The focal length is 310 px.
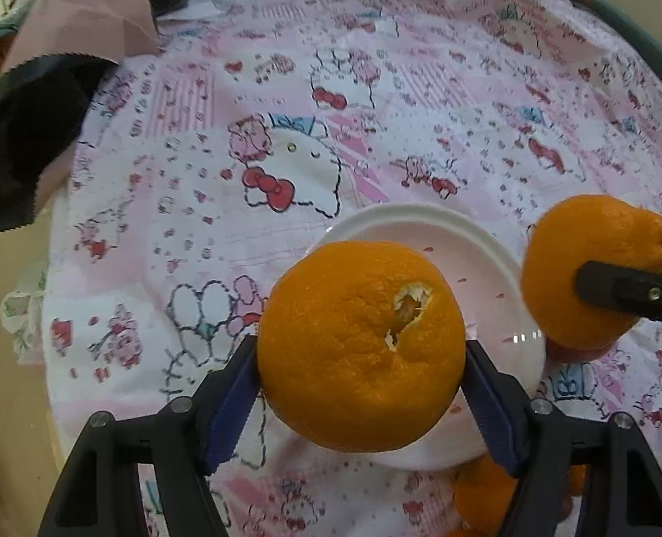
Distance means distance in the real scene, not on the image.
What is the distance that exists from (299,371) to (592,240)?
0.131 m

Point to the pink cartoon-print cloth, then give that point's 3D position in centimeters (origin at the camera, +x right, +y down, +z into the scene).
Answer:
(409, 89), at (9.7, -23.1, 34.5)

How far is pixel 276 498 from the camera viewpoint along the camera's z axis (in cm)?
16.1

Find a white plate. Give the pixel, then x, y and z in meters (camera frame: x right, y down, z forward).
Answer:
[480, 241], at (0.125, -0.023, 0.240)

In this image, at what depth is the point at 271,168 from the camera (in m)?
0.273

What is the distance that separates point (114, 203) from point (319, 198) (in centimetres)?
20.1

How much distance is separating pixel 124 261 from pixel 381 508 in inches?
10.77

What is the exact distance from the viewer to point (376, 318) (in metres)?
0.086

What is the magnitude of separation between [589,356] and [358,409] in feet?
0.713

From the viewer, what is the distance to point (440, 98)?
1.113ft

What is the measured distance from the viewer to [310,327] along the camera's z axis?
0.087 m

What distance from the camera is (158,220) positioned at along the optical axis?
0.241 m

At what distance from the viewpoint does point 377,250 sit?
0.102 meters

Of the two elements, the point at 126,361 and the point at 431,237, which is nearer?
the point at 126,361

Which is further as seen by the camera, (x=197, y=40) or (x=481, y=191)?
(x=197, y=40)

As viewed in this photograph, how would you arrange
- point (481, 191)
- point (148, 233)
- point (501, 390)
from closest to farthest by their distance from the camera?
point (501, 390)
point (148, 233)
point (481, 191)

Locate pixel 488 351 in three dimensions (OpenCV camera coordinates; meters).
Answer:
(0.124, 0.067, 0.220)

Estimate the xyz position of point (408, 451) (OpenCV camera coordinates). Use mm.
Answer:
(46, 117, 169)

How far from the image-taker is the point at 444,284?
0.101 metres
